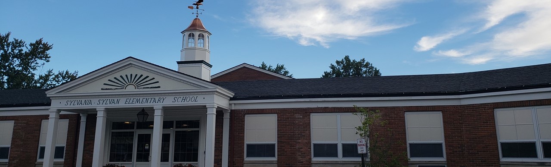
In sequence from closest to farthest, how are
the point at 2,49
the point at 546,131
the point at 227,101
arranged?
the point at 546,131 < the point at 227,101 < the point at 2,49

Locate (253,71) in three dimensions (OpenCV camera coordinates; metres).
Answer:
(-1.70, -0.94, 33.97)

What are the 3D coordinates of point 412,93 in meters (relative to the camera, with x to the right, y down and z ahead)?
(4.98, 0.38, 15.82)

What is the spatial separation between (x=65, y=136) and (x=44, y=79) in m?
28.3

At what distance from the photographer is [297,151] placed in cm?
1627

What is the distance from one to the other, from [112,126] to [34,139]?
3.40 meters

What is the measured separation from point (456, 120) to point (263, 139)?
7.08m

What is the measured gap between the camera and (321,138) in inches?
645

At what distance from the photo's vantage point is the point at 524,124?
14.4 m

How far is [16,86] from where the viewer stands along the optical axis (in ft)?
132

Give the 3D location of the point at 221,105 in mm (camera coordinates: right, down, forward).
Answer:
(-1999, 819, 16188)

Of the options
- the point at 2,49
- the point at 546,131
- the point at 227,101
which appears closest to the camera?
the point at 546,131

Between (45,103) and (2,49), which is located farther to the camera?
(2,49)

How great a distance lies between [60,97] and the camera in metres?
16.8

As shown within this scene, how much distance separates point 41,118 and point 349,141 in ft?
43.6

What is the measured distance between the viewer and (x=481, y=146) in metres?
14.9

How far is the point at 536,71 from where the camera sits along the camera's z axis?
623 inches

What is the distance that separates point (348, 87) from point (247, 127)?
14.4 feet

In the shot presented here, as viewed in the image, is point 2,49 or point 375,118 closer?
point 375,118

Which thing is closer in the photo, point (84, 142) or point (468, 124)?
point (468, 124)

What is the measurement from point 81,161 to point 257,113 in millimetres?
7734

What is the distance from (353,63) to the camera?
194 feet

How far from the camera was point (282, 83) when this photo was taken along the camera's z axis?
1942 cm
